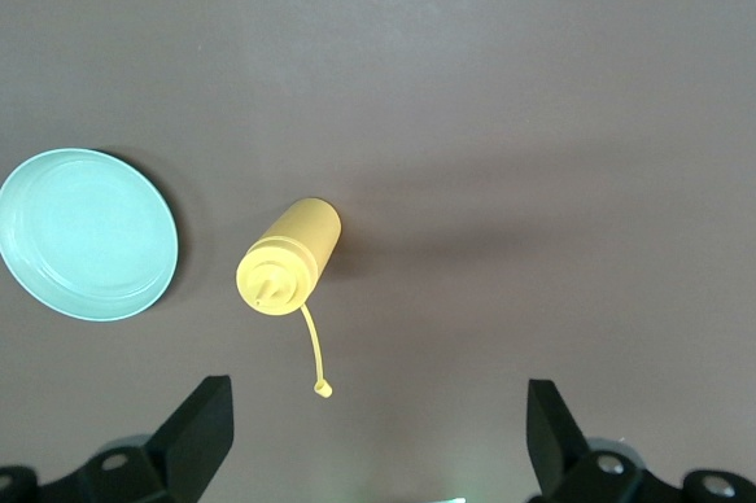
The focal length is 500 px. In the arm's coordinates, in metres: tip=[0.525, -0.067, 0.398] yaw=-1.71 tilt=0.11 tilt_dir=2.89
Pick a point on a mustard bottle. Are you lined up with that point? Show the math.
Mustard bottle: pixel (289, 258)
Going straight down, the gripper lands at: (408, 183)
Offset right in the image ≈ -0.094 m
Offset up in the image ≈ -0.033 m
Image right, in the arm's axes = (cos(yaw), sin(yaw)) = (cos(-1.71), sin(-1.71)) = (-0.139, -0.990)
Image up, in the arm's axes = (-sin(yaw), cos(yaw)) = (0.990, -0.139)
Move = offset right × image right + offset up × image up = -0.094 × (-0.139, -0.990) + (-0.033) × (0.990, -0.139) = (-0.020, 0.098) m
New position = tip + move = (0.525, -0.067) + (-0.020, 0.098) = (0.505, 0.031) m
Length of the move = √((-0.020)² + 0.098²) = 0.100 m
Lined up (within 0.02 m)? 0.100 ≥ 0.02, so no
